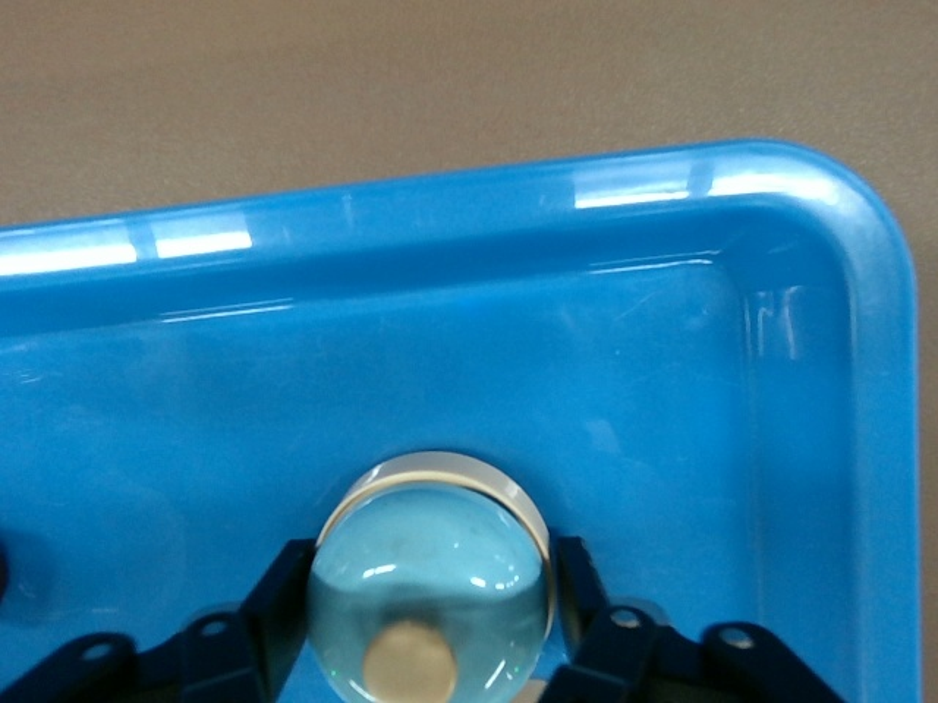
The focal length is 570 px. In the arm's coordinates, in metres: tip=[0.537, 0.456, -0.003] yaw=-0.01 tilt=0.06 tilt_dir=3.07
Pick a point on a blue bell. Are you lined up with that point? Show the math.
Blue bell: pixel (434, 571)
Spot straight below the gripper: (434, 560)
Offset right in the picture ~ 0.005 m
Offset up in the picture ~ 0.019 m
Picture right, in the arm's axes = (cos(yaw), sin(yaw)) = (cos(-0.01), sin(-0.01)) = (1.000, -0.010)
Picture up, in the arm's axes = (-sin(yaw), cos(yaw)) = (0.010, 1.000)
Move = offset right * picture right + offset up * picture up = 0.005 * (1.000, -0.010) + 0.019 * (0.010, 1.000) = (0.005, 0.019) m
Goal = tip + move = (0.537, 0.456) + (0.005, 0.019) = (0.542, 0.475) m
Distance to move = sqrt(0.005**2 + 0.019**2) = 0.01965 m
Lined up (within 0.02 m)? 0.01965 < 0.02, so yes
